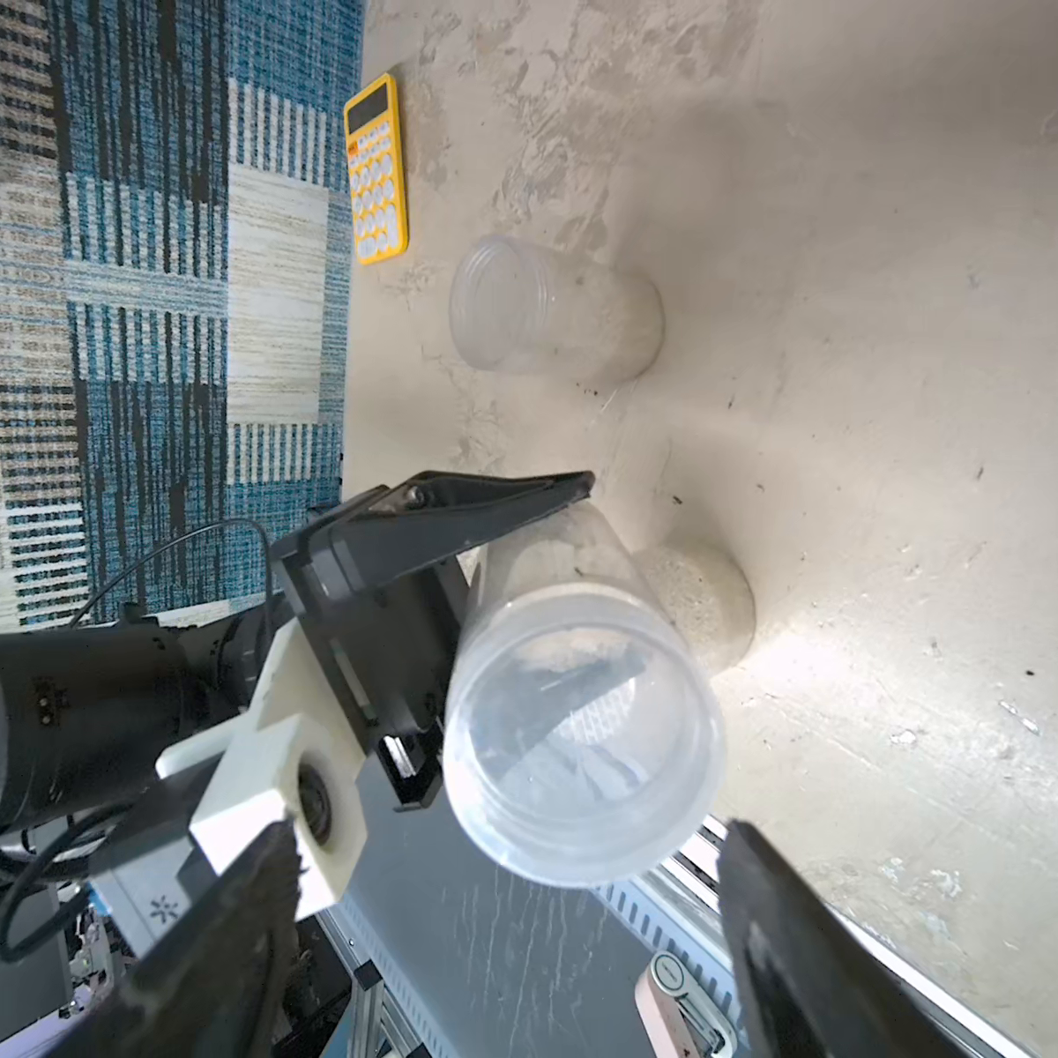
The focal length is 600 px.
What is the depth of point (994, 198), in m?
0.254
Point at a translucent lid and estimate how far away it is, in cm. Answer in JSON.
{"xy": [582, 733], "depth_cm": 11.7}
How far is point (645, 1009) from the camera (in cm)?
40.2
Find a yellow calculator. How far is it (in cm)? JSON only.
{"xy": [370, 112], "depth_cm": 55.8}
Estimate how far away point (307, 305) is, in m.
0.705
